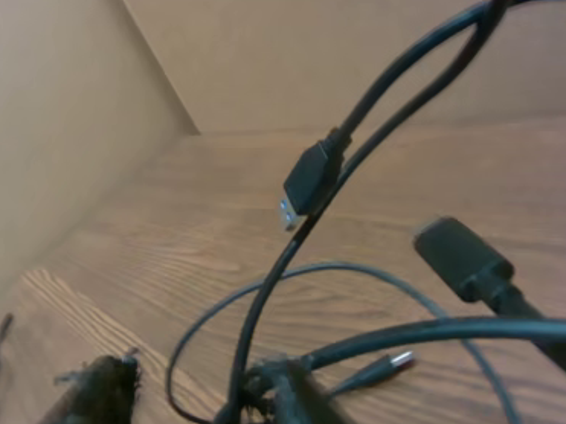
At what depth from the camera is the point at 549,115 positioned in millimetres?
490

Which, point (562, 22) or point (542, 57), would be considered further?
point (542, 57)

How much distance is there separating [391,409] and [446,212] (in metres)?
0.19

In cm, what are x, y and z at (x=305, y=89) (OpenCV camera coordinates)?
(2.9, -16.8, 68.4)

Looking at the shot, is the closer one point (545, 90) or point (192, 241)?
point (545, 90)

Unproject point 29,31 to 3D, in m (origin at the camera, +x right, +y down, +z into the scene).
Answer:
(-0.437, -0.313, 0.792)

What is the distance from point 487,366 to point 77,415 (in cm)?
30.0

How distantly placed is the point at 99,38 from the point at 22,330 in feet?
1.78

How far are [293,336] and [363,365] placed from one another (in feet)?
0.23

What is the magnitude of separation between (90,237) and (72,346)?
0.927 ft

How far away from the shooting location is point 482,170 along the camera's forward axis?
1.547 ft

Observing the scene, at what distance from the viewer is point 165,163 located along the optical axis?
910 millimetres

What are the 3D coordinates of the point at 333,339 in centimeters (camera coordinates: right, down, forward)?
(3.6, 9.6, 38.6)

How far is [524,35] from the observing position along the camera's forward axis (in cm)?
46.0

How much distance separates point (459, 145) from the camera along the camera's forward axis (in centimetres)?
51.9

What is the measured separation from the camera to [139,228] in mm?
729

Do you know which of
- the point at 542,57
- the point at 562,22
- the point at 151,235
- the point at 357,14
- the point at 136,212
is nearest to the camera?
the point at 562,22

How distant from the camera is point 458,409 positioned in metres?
0.30

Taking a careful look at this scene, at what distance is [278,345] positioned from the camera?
16.03 inches

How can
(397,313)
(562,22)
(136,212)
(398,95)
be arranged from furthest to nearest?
1. (136,212)
2. (398,95)
3. (562,22)
4. (397,313)

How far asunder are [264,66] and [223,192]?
0.19m

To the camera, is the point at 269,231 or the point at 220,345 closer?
the point at 220,345

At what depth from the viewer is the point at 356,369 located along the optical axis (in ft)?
1.17
